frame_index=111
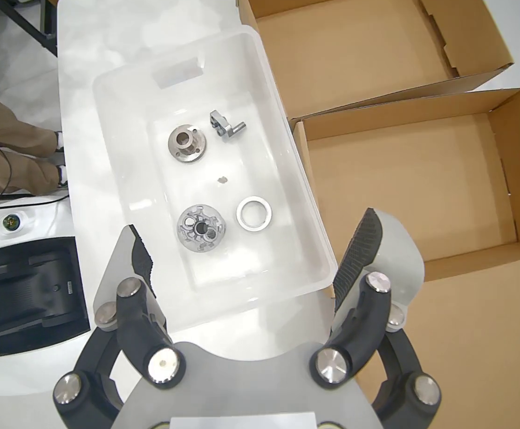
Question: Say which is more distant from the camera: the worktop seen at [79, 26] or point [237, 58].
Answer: The worktop seen at [79, 26].

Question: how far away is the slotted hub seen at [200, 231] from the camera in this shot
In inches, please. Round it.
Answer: Roughly 11 inches.

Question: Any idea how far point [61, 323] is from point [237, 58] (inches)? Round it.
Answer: Roughly 37 inches.

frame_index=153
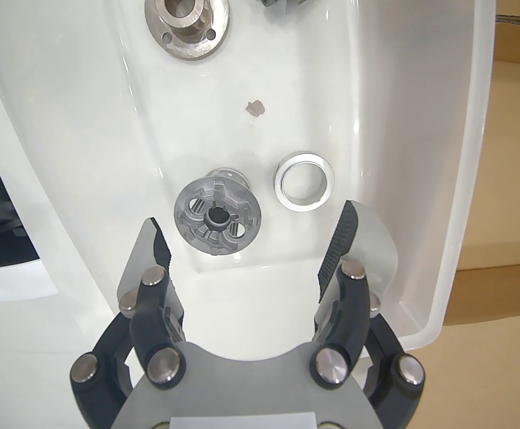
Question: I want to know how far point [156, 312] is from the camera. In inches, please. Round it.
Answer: Roughly 3 inches.

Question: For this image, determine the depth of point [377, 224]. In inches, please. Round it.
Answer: Roughly 4 inches.

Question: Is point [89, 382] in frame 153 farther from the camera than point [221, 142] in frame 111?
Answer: No.

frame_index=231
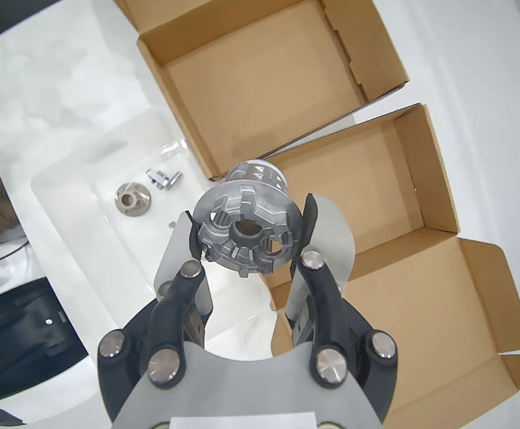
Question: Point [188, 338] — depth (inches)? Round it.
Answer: Roughly 3 inches.

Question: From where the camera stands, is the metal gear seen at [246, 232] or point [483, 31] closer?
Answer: The metal gear seen at [246, 232].

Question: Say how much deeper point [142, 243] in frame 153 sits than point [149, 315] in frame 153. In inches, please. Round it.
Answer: Roughly 1 inch.

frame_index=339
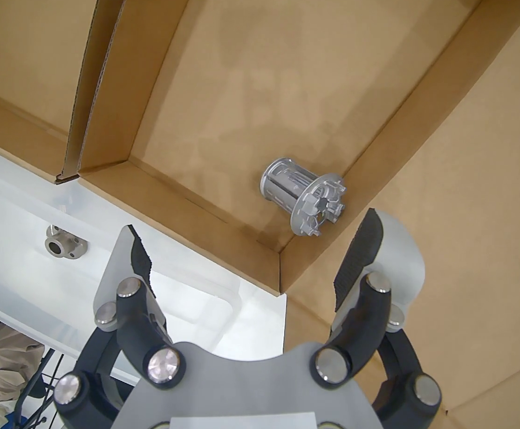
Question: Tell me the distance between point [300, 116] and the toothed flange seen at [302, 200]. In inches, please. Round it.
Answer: Roughly 3 inches.

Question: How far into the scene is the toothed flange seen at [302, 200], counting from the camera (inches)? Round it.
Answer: Roughly 7 inches.

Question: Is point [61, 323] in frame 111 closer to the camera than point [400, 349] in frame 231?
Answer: No.

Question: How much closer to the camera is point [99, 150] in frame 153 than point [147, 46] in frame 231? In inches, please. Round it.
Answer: 4 inches.

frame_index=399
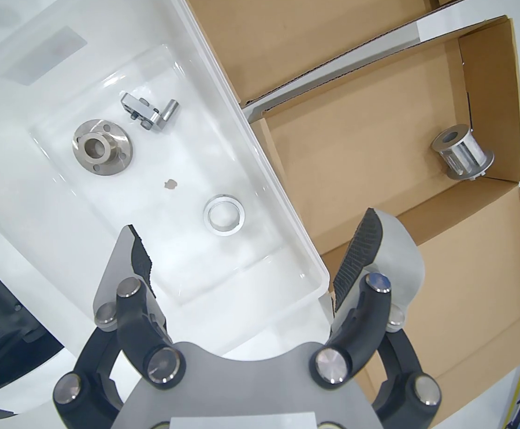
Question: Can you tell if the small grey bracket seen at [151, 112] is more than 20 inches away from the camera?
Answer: No.

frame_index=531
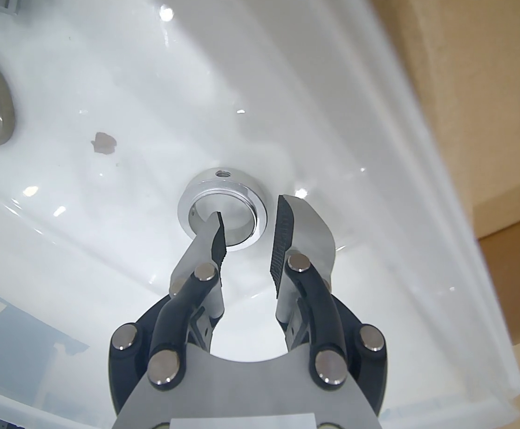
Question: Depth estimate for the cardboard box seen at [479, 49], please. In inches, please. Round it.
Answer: Roughly 3 inches.

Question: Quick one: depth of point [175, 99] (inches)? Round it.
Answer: Roughly 4 inches.

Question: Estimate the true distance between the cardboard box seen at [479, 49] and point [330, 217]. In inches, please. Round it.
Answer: Roughly 4 inches.

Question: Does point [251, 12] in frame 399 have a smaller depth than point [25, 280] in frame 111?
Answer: Yes.

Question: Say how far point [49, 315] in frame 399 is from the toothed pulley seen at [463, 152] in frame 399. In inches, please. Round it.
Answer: Roughly 22 inches.

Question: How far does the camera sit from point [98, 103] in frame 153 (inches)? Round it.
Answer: Roughly 7 inches.

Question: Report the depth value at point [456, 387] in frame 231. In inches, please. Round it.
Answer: Roughly 13 inches.

